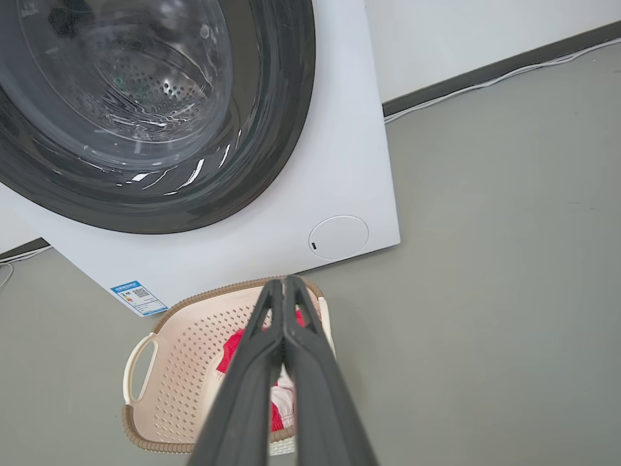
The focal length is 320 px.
In this image, is the surface at (455, 267) over 1000mm away from the camera?
A. Yes
B. No
Answer: B
Estimate the distance from the camera to the surface at (356, 312).
A. 596mm
B. 1114mm
Answer: A
What is the distance between the camera and the surface at (292, 91)?
A. 428mm
B. 735mm
Answer: A
Could you check if the surface at (94, 85) is closer to the camera than 200mm?
A. Yes
B. No
Answer: B
What is the distance between the camera and the surface at (56, 294)?
A. 224mm
B. 2009mm
C. 966mm
D. 465mm
Answer: C
